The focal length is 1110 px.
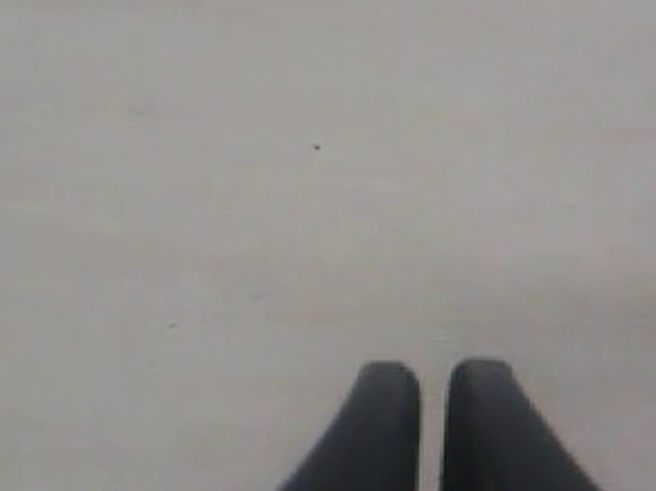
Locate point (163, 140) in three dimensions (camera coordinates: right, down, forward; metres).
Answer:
(-0.072, -0.046, 0.498)

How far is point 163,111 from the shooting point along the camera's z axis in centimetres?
52.0

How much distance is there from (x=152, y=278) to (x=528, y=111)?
212 millimetres

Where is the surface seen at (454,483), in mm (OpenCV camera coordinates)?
(12, 22, 102)

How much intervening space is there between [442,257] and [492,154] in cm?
8.4

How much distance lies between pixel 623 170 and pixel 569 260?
0.079 metres

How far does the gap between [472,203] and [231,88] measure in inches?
5.63

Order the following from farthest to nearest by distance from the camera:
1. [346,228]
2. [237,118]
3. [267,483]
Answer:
1. [237,118]
2. [346,228]
3. [267,483]

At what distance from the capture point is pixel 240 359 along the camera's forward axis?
0.385 m

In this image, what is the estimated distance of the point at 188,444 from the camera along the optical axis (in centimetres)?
35.4

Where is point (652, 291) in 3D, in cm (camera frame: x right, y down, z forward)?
(12.5, 1.8, 41.9)

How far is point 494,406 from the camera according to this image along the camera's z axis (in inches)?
4.00

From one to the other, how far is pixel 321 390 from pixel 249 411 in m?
0.025

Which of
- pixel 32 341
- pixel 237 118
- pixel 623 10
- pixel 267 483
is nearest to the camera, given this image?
pixel 267 483

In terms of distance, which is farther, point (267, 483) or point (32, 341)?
point (32, 341)

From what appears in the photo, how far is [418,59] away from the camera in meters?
0.572

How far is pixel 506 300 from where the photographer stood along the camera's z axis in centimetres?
41.4

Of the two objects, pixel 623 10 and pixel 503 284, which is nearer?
pixel 503 284

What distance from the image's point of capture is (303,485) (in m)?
0.087

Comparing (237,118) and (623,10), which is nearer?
(237,118)

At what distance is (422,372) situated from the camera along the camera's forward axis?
111 mm

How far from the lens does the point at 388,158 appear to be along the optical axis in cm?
49.2

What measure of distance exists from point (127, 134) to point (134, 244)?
83 millimetres
